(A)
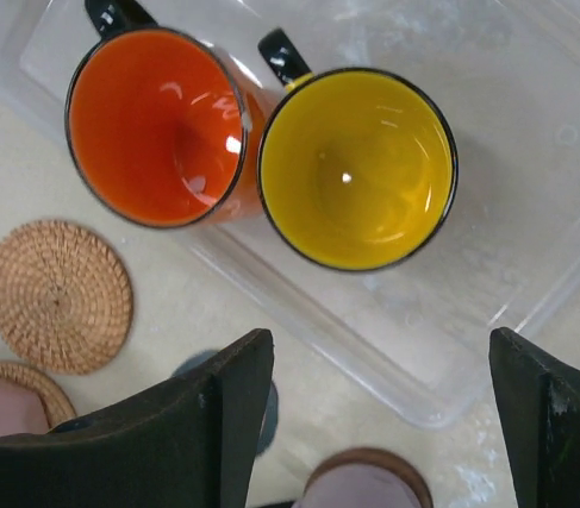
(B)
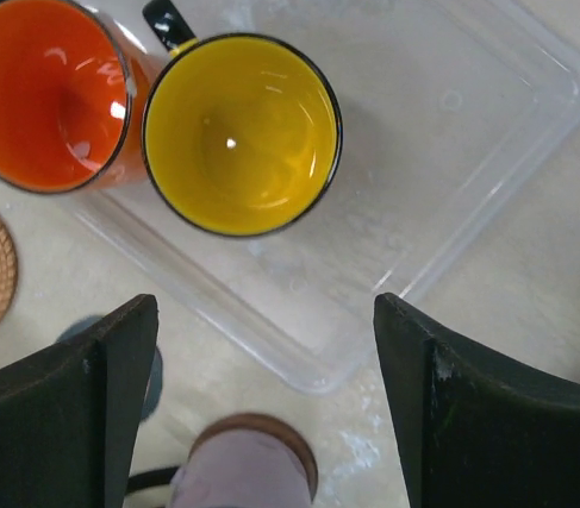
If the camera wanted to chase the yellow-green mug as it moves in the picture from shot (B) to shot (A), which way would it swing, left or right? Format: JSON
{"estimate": "right"}
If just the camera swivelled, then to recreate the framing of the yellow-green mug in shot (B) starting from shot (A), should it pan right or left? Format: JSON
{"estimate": "right"}
